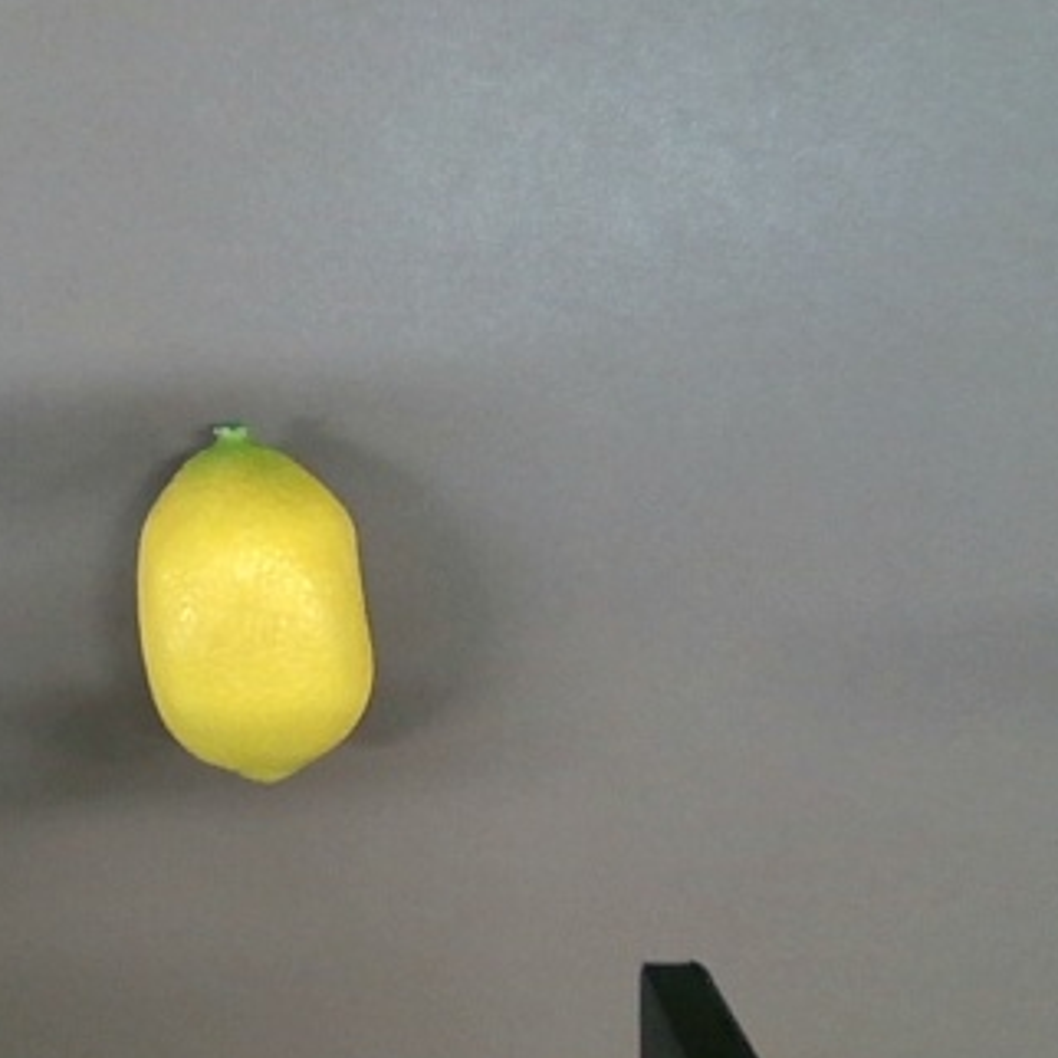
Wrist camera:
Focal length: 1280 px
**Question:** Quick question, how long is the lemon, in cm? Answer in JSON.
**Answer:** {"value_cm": 9.5}

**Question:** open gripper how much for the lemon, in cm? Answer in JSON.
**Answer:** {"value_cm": 5.5}

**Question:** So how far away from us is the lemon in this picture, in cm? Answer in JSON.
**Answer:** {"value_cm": 30.7}

